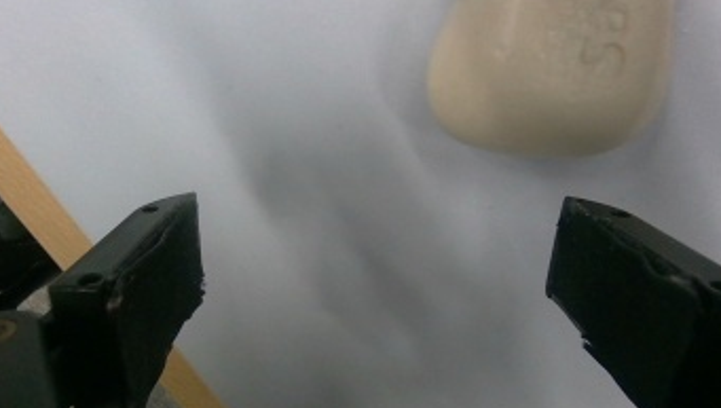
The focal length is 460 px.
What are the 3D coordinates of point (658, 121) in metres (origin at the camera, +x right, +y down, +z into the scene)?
(0.081, -0.023, 0.130)

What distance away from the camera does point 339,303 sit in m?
0.148

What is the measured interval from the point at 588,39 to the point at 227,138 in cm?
9.2

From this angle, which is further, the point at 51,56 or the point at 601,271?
the point at 51,56

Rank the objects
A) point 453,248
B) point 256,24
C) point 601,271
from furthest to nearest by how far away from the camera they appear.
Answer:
point 453,248 > point 256,24 > point 601,271

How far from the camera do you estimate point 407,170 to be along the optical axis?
0.134 metres

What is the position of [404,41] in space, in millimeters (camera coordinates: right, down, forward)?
(12, -43, 122)

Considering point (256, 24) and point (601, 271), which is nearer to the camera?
point (601, 271)

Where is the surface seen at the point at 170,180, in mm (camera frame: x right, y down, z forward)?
(-57, -7, 134)

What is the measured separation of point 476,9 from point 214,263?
103mm

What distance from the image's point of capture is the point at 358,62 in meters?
0.124

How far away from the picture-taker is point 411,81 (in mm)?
126

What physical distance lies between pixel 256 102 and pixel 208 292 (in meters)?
0.064

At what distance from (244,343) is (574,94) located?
0.122m

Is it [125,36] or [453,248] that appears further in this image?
[453,248]

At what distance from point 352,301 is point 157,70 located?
90 millimetres

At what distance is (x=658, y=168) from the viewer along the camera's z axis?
0.441 ft

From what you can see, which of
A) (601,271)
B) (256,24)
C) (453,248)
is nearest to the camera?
(601,271)

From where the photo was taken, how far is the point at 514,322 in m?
0.151

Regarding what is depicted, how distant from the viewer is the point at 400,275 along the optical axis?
145 mm

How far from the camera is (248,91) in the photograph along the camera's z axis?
0.126 metres

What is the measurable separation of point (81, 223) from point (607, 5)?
0.148m

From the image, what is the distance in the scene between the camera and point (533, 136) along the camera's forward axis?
10.2 centimetres
